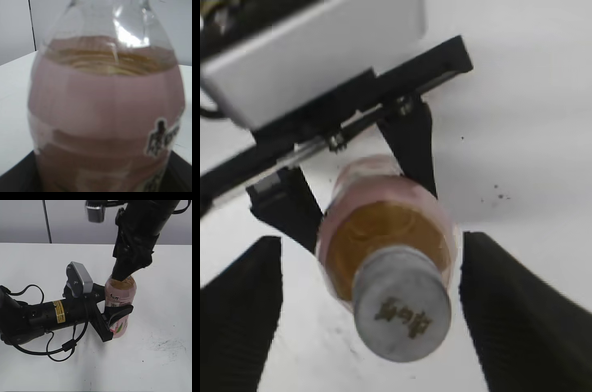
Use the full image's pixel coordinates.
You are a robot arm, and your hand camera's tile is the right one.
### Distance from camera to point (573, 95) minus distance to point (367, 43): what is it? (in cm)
22.5 cm

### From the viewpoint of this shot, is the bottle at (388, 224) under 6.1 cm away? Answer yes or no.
no

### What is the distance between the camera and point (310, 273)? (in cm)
33.4 cm

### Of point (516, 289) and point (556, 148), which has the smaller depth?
point (516, 289)

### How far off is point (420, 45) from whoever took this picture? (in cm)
31.9 cm

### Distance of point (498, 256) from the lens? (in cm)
10.3 cm

